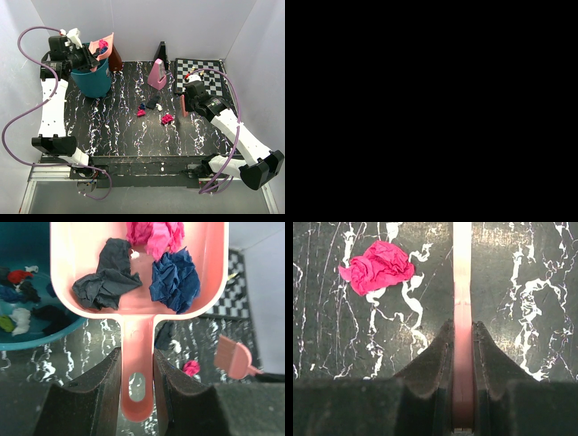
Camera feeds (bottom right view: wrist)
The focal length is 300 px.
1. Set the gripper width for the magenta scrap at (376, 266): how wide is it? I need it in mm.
I'd put it at 45mm.
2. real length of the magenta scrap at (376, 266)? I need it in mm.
65mm.
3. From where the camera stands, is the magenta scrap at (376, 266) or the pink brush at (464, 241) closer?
The pink brush, by the look of it.
